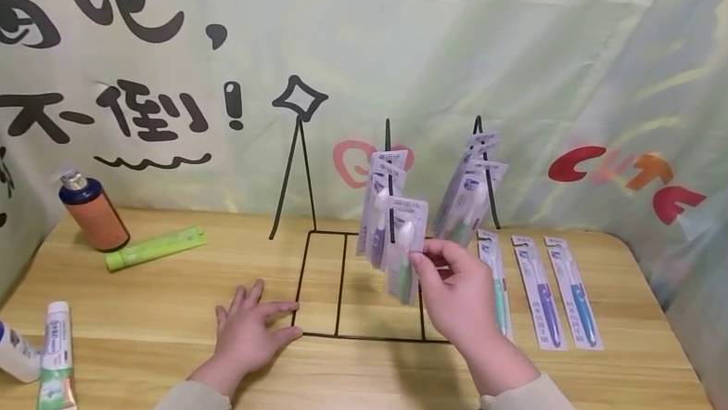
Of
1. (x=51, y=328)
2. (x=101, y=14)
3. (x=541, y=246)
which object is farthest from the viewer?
(x=541, y=246)

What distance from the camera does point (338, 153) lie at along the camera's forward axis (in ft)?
2.111

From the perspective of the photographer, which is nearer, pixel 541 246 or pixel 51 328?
pixel 51 328

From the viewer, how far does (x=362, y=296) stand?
0.675 meters

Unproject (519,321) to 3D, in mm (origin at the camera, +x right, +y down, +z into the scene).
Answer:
(233, 193, 650)

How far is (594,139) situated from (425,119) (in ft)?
0.818

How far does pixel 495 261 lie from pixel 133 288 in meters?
0.574

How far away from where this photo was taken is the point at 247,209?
0.777m

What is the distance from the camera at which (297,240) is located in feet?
2.445

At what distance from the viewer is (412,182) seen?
2.288 feet

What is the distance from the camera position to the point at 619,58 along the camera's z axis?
0.512 metres

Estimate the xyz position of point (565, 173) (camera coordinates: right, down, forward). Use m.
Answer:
(0.311, -0.054, 0.672)

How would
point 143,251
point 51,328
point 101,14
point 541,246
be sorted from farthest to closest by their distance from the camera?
point 541,246 → point 143,251 → point 51,328 → point 101,14

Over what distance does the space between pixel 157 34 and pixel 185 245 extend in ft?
1.227

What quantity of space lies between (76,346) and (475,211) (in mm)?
566

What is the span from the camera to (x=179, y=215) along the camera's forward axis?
2.588ft

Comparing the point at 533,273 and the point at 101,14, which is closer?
the point at 101,14

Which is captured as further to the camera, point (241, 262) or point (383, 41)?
point (241, 262)

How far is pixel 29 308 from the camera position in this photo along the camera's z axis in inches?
24.21

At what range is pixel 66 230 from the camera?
725 millimetres

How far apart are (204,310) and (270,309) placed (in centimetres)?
11.6

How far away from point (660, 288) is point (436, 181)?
1.368ft

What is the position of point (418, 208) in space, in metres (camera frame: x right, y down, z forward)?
(0.053, 0.004, 0.423)
